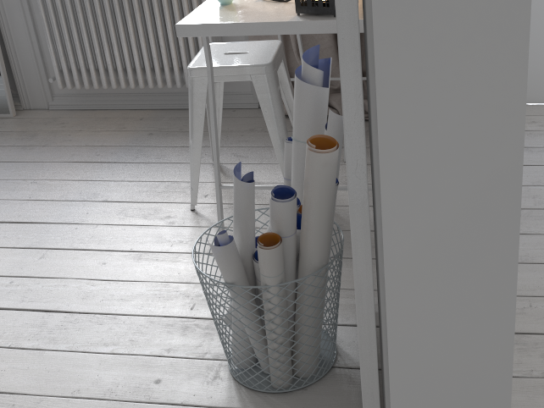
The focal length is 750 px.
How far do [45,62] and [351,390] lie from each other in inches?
106

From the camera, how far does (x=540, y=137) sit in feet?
10.0

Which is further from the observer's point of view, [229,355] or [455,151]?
[229,355]

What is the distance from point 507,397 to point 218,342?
3.08 ft

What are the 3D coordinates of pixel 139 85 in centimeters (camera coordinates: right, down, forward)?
(-64, -57, 367)

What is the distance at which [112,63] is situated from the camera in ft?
12.0

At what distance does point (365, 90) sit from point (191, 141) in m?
1.03

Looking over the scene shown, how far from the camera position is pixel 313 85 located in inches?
68.9

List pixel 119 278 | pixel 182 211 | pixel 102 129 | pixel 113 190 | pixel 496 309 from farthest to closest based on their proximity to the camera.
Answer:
pixel 102 129 > pixel 113 190 > pixel 182 211 > pixel 119 278 > pixel 496 309

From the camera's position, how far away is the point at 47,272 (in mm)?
2529

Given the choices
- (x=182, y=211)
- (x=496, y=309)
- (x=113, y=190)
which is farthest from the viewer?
(x=113, y=190)

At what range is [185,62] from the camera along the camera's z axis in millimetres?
3557

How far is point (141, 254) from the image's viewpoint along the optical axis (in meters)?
2.57

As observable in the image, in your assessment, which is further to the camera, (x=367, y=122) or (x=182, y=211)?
(x=367, y=122)

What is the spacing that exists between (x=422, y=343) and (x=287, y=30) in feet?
3.45

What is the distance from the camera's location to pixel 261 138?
3.35 m

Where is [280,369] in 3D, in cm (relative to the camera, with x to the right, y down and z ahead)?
(2, 41, 185)

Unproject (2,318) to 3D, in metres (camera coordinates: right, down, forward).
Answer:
(-0.80, 0.34, 2.33)

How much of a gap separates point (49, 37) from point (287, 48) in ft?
3.81

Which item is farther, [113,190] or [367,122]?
[367,122]

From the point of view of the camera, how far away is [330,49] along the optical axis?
10.9 ft

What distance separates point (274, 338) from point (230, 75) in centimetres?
111

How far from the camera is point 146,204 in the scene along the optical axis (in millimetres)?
2897
